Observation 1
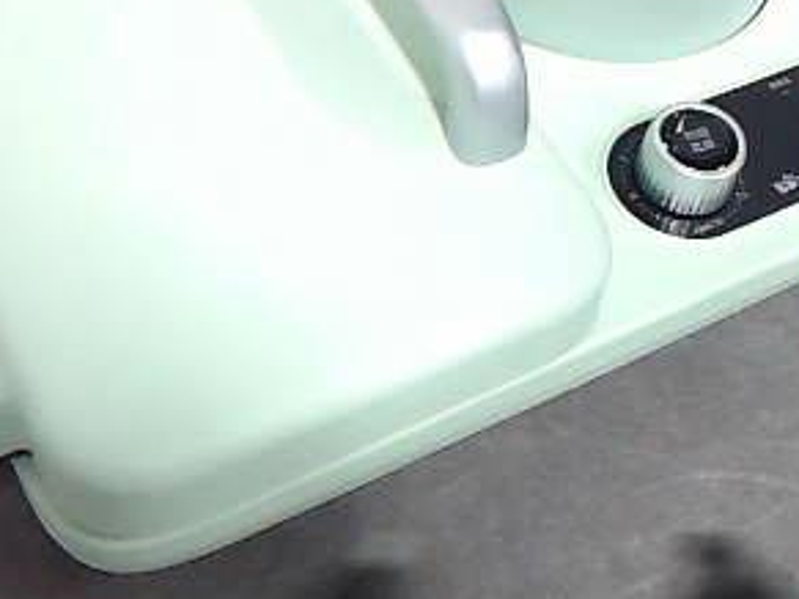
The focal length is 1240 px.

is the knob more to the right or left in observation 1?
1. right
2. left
1
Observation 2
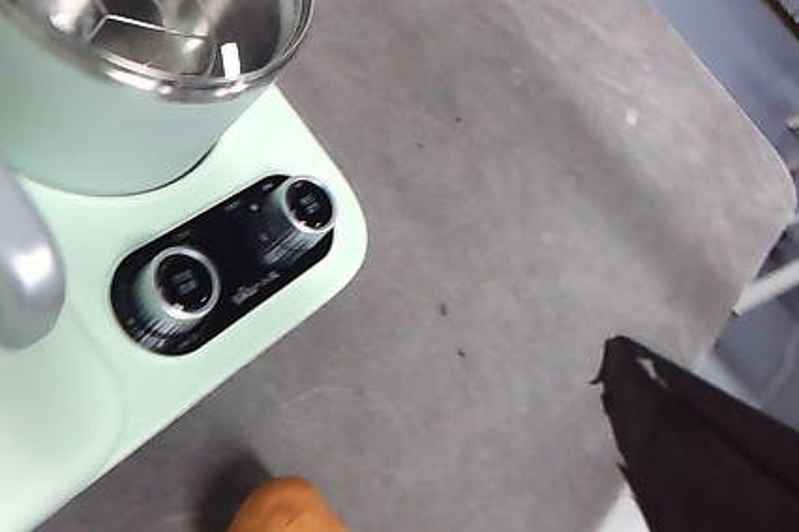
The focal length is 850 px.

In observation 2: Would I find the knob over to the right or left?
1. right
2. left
2
